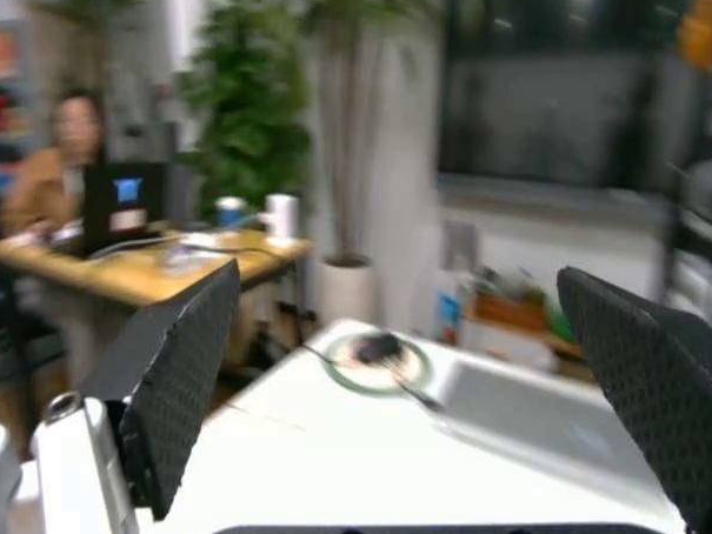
camera-to-spot at pixel (257, 434) distance (m)	0.57
further back: the spot at pixel (604, 254) or the spot at pixel (234, 111)	spot at pixel (234, 111)
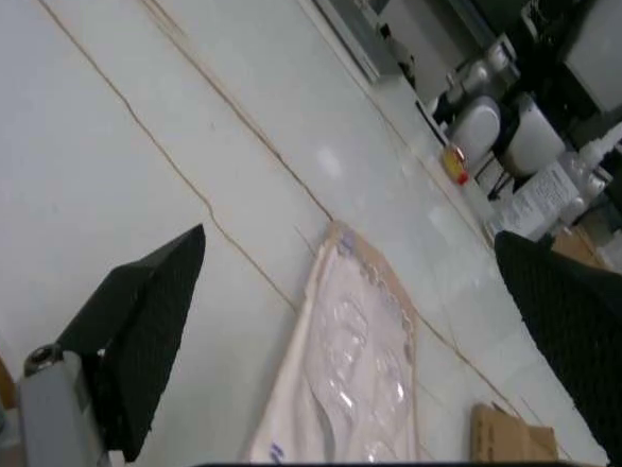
camera-to-spot at pixel (427, 374) distance (m)	0.29
further back: the spot at pixel (426, 121) or the spot at pixel (257, 306)	spot at pixel (426, 121)
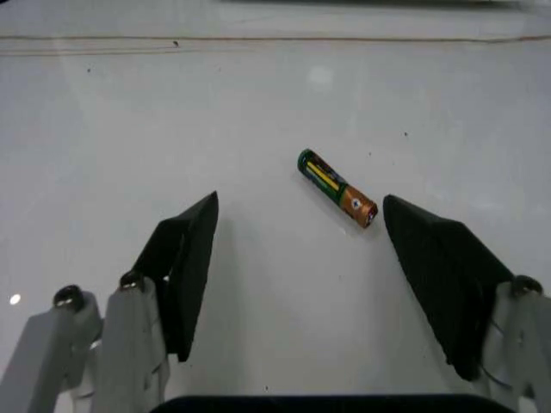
camera-to-spot at pixel (176, 78) distance (m)	0.22
further back: the spot at pixel (416, 343) or the spot at pixel (201, 153)	spot at pixel (201, 153)
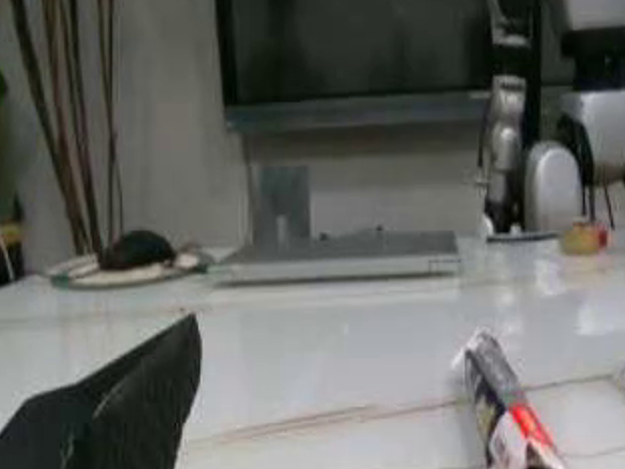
camera-to-spot at pixel (175, 153) distance (m)	2.77
further back: the spot at pixel (465, 445) or the spot at pixel (205, 301)	spot at pixel (205, 301)
